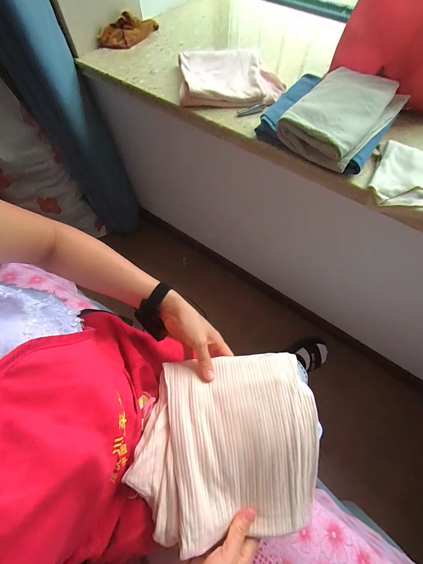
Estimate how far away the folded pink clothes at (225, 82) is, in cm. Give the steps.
Endpoints: (179, 87), (285, 85)
Physical size ≈ 27.3 cm
Apparent size = √((285 − 179)² + (87 − 85)²) = 106 px
Focal length ≈ 240 px
Distance from the camera = focal length × physical size / apparent size = 240 × 27.3 / 106 = 61.8 cm
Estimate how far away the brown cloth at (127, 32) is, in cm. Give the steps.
Endpoints: (97, 46), (158, 23)
Physical size ≈ 20.0 cm
Apparent size = √((158 − 97)² + (46 − 23)²) = 65 px
Distance from the camera = focal length × physical size / apparent size = 240 × 20.0 / 65 = 73.8 cm
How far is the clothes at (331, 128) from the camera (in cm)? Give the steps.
Endpoints: (268, 108), (371, 155)
Physical size ≈ 24.5 cm
Apparent size = √((371 − 268)² + (155 − 108)²) = 113 px
Distance from the camera = focal length × physical size / apparent size = 240 × 24.5 / 113 = 52.0 cm
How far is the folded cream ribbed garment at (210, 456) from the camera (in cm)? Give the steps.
Endpoints: (189, 361), (189, 559)
Physical size ≈ 28.8 cm
Apparent size = 559 − 361 = 198 px
Distance from the camera = focal length × physical size / apparent size = 240 × 28.8 / 198 = 34.9 cm
